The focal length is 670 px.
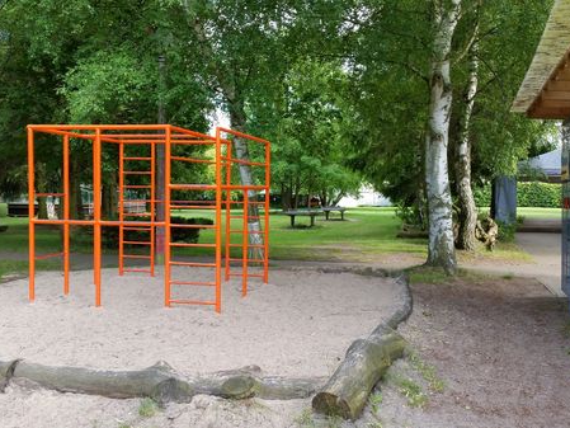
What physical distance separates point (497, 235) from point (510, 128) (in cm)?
442

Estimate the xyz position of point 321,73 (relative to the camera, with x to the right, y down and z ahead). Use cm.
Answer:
(85, -325, 1540)

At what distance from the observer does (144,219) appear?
17.7 m

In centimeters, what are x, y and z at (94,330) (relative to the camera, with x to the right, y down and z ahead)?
(-187, 115, 652)

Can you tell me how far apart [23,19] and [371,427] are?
36.7 feet

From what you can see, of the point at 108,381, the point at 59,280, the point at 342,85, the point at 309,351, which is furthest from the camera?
the point at 342,85

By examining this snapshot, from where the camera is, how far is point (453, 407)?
523 centimetres

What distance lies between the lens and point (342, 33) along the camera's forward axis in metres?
13.1

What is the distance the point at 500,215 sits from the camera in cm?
2706

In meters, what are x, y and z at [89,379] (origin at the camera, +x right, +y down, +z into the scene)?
(-1.49, 1.26, 5.06)

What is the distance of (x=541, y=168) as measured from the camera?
78.8 ft

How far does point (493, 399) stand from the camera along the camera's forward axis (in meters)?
5.46

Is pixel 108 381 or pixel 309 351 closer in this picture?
pixel 108 381

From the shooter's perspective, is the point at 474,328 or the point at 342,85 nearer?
the point at 474,328

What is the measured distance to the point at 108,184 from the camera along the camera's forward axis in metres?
20.2

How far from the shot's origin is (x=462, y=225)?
17992 millimetres

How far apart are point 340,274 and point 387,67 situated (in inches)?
183

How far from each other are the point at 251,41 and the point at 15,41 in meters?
7.65

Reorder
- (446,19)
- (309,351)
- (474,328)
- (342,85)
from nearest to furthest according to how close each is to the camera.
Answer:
(309,351)
(474,328)
(446,19)
(342,85)

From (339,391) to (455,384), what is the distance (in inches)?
64.5

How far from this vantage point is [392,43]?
12640 mm

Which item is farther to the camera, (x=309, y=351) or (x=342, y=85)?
(x=342, y=85)

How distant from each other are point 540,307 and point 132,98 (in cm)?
749
